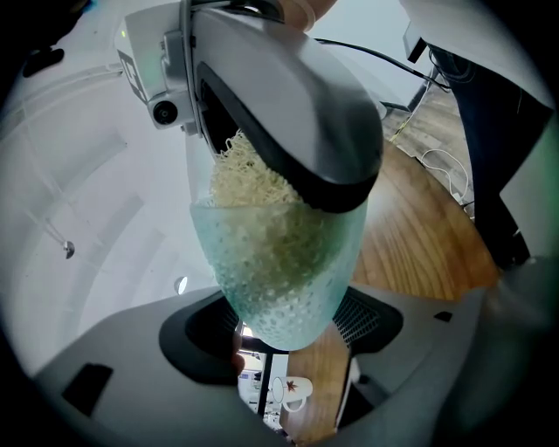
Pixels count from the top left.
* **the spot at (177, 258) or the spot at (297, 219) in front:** The spot at (297, 219).
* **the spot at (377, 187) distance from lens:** 31.8 centimetres.
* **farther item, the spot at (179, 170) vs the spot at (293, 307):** The spot at (179, 170).
